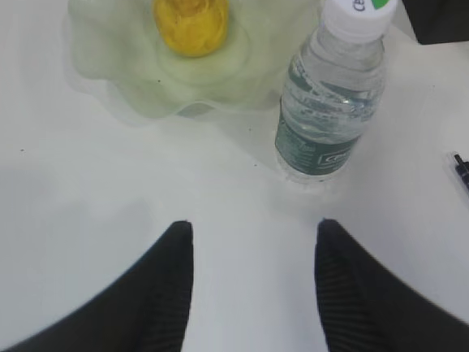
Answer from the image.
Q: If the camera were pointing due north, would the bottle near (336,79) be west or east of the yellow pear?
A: east
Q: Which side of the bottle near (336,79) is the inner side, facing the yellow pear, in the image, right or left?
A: left
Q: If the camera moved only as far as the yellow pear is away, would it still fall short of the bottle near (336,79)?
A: no
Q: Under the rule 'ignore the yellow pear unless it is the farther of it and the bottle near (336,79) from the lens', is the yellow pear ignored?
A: no
